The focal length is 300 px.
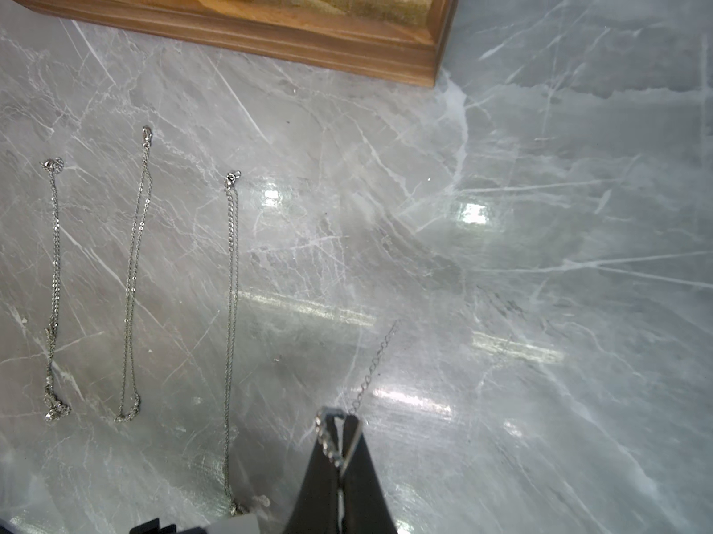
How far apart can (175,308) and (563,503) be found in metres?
0.256

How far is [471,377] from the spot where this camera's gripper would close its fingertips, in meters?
0.098

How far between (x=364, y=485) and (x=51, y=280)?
0.305 meters

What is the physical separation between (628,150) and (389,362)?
0.491 ft

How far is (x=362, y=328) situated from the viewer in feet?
0.586

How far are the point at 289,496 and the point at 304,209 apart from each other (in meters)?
0.178

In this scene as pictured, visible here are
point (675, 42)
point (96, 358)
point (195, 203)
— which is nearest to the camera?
point (675, 42)

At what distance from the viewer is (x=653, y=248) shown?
0.474ft

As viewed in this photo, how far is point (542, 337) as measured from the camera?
0.158 meters

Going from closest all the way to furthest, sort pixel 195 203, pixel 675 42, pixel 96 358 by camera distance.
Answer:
pixel 675 42 < pixel 195 203 < pixel 96 358

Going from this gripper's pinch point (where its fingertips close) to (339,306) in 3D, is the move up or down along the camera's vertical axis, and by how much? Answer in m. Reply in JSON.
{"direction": "up", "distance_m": 0.027}

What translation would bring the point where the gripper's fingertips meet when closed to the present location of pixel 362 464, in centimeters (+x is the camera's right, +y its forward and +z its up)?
(0.6, -2.3, 0.4)

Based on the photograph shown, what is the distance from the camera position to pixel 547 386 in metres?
0.160

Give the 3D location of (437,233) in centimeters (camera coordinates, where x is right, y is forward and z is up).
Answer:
(4.3, 16.4, 1.7)

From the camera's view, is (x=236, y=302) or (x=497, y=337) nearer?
(x=497, y=337)

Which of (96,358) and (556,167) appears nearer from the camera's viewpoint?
(556,167)

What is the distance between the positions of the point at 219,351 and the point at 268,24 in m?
0.182

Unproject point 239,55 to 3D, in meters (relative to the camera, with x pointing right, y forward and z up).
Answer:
(-0.072, 0.179, 0.122)

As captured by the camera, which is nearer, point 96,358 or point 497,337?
point 497,337

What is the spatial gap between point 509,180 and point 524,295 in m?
0.055

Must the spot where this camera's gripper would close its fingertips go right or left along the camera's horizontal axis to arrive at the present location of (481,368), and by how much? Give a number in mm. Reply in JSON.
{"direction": "right", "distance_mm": 71}

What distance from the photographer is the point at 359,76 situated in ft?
0.541

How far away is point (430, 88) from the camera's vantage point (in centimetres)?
15.8

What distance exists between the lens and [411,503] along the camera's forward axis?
0.183m

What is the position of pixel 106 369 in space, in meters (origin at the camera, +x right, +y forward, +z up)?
(-0.198, 0.228, -0.076)

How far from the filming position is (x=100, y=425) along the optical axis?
9.26 inches

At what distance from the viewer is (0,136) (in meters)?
0.231
